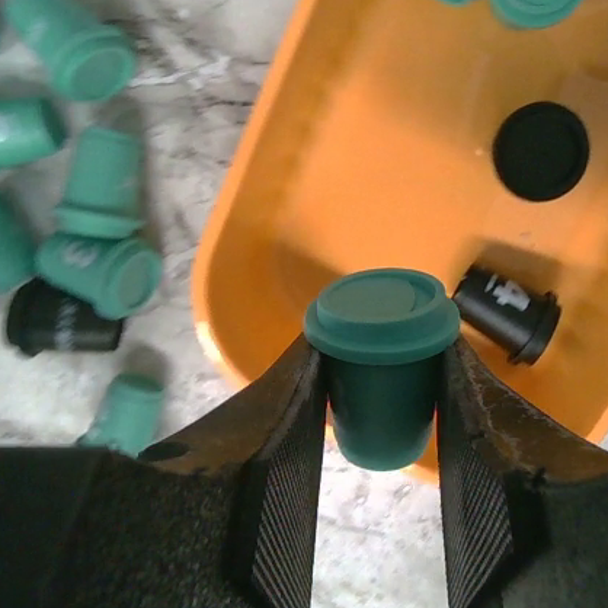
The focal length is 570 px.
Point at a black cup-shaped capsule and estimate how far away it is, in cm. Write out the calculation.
Pixel: (520, 319)
Opposite edges: (456, 294), (551, 336)
Span in the image = sqrt((551 - 456)^2 + (336 - 294)^2) = 104 px
Real span ≈ 4.3 cm
Depth = focal length * real span / span in the image = 570 * 4.3 / 104 = 23.6 cm
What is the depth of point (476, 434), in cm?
8.1
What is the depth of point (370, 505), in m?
0.296
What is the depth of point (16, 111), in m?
0.231
